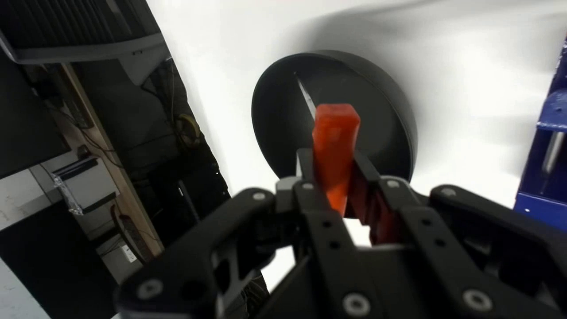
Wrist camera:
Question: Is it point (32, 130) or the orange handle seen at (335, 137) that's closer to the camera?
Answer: I'd say the orange handle seen at (335, 137).

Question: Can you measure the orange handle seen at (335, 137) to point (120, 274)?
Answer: Straight line: 239 centimeters.

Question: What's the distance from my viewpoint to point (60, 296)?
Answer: 187 centimeters, roughly.

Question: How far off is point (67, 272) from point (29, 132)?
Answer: About 85 centimeters.

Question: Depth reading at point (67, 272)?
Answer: The depth is 190 centimeters.

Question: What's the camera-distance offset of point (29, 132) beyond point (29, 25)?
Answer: About 59 centimeters.

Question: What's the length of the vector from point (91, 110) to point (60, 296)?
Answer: 111 centimeters

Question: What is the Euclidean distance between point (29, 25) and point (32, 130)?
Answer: Around 81 centimeters, point to point.

